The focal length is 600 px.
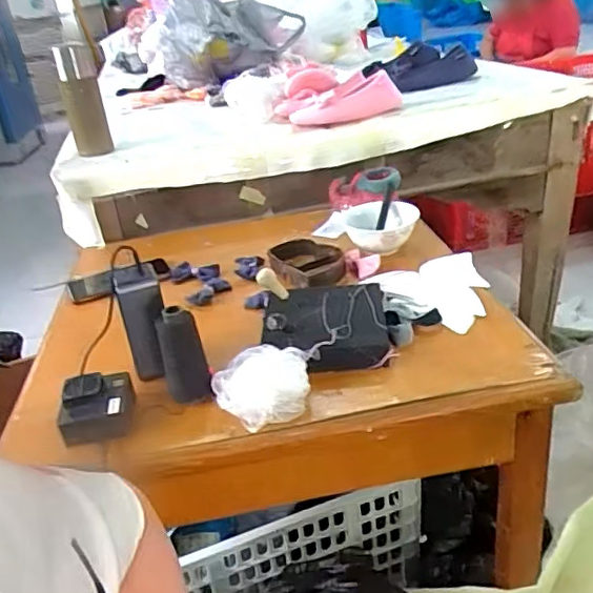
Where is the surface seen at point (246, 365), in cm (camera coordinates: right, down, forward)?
(-5.4, 7.5, 65.9)

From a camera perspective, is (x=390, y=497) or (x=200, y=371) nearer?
(x=200, y=371)

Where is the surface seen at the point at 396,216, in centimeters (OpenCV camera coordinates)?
(16.8, -13.5, 101.4)

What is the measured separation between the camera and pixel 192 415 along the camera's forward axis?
0.67 m

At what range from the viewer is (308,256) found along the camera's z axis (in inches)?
38.50

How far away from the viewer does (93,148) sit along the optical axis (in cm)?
127.6

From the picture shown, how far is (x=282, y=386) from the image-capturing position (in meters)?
0.64

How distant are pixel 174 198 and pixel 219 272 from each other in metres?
0.28

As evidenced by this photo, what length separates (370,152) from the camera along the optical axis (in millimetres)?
1192

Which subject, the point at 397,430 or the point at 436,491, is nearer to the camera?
the point at 397,430

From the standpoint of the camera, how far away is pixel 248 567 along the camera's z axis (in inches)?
36.98

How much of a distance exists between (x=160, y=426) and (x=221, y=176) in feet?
2.05

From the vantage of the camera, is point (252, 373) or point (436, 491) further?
point (436, 491)

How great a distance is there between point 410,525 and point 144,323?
618 mm

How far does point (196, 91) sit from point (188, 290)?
0.96m

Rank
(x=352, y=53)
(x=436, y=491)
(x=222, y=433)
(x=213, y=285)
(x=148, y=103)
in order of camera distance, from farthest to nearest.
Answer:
(x=352, y=53), (x=148, y=103), (x=436, y=491), (x=213, y=285), (x=222, y=433)

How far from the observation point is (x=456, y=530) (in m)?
1.04

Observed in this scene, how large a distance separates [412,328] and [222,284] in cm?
32.5

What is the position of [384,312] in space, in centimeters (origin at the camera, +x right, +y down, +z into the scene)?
(11.6, 2.1, 79.5)

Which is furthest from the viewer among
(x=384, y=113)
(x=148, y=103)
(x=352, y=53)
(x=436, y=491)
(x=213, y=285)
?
(x=352, y=53)

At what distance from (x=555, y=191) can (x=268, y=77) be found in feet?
2.24

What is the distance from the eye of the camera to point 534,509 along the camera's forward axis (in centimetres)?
75.5

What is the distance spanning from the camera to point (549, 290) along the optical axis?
1.43 m
